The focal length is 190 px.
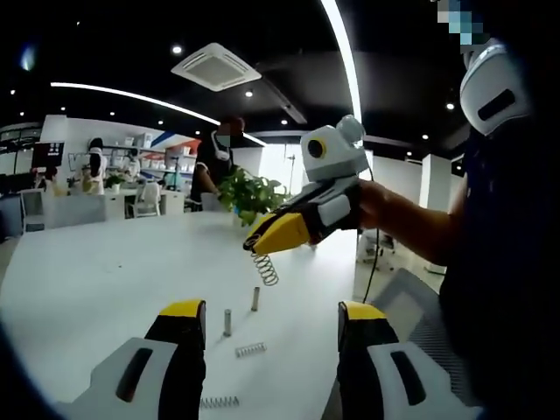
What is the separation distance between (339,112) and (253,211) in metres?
4.141

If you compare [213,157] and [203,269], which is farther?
[213,157]

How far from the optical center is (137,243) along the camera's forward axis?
0.587 meters

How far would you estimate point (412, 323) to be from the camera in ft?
0.606

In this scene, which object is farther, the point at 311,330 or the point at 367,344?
the point at 311,330

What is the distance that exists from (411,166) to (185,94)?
645.1 centimetres

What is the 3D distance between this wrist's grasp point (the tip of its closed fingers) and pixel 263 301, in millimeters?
328

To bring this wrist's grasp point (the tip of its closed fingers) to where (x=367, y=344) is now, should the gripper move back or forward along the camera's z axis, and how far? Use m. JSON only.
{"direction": "back", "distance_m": 0.057}

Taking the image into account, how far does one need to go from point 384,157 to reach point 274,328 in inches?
228.95

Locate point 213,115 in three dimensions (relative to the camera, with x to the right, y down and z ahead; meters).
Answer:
(-1.803, -2.918, 4.531)

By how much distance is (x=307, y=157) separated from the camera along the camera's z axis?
222mm

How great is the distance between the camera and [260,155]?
5.966m

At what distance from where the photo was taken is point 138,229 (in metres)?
0.754

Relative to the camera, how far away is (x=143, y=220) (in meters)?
0.941

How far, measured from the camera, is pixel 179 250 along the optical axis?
617mm

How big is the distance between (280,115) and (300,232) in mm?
5257

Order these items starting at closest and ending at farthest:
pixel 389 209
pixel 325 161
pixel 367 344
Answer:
pixel 367 344 → pixel 325 161 → pixel 389 209

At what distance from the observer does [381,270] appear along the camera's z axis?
8.935 feet

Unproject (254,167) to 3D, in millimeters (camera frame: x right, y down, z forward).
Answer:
(-730, -1651, 6046)

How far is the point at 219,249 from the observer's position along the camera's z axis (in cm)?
70.3

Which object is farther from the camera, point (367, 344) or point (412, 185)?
point (412, 185)

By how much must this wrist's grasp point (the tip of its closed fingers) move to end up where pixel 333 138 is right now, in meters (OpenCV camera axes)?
(0.063, -0.148, 0.077)

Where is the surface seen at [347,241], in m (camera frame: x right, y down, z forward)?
(0.442, 0.155, 1.074)

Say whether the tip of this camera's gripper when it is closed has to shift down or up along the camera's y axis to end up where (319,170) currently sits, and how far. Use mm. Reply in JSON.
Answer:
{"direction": "up", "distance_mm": 116}

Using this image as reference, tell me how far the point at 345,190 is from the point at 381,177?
559.4cm

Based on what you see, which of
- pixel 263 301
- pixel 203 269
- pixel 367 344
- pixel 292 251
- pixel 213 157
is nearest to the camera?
pixel 367 344

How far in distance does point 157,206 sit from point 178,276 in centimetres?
262.1
